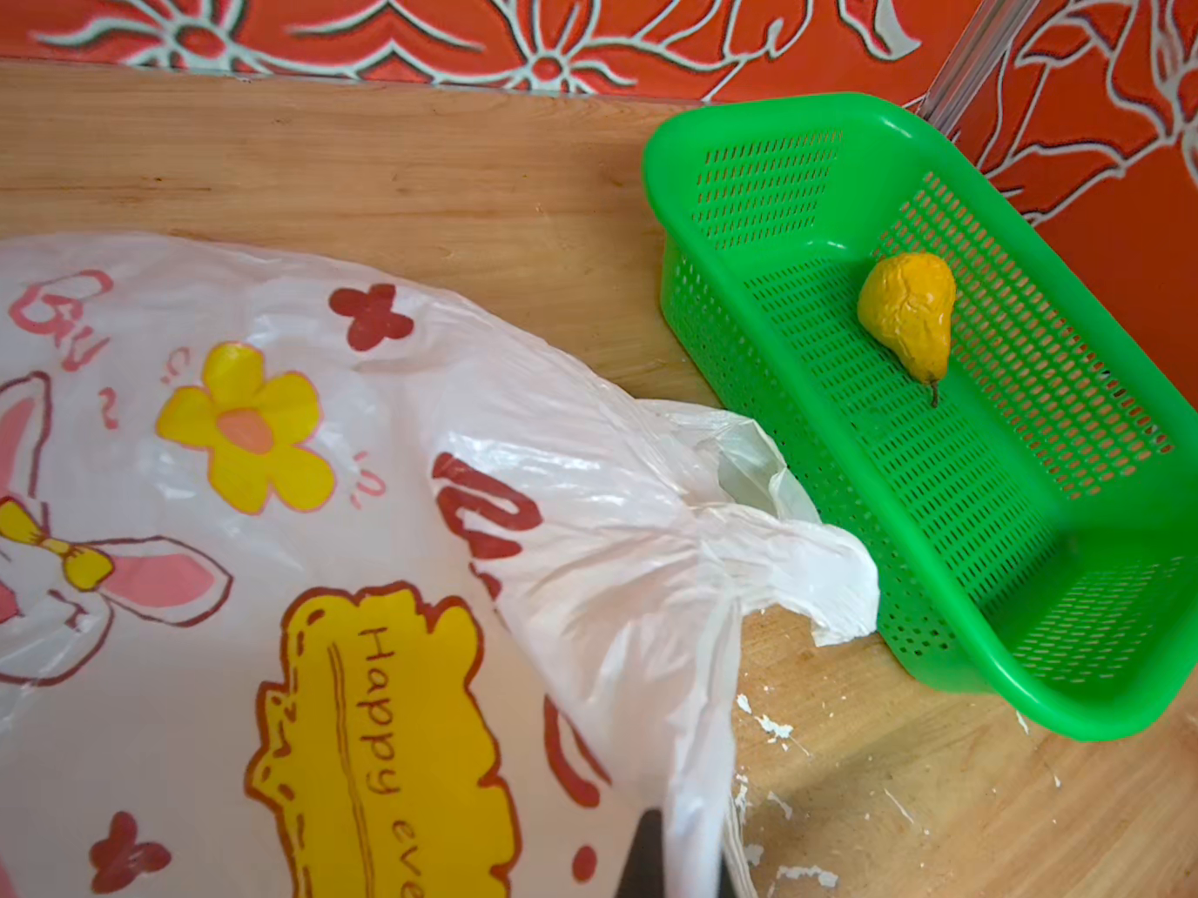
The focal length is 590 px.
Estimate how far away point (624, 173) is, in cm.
45.5
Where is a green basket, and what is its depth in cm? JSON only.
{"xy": [1048, 509], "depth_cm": 43.7}
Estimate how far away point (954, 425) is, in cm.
44.2
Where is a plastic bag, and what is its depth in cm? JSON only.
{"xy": [253, 524], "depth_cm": 21.8}
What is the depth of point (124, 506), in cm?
20.7
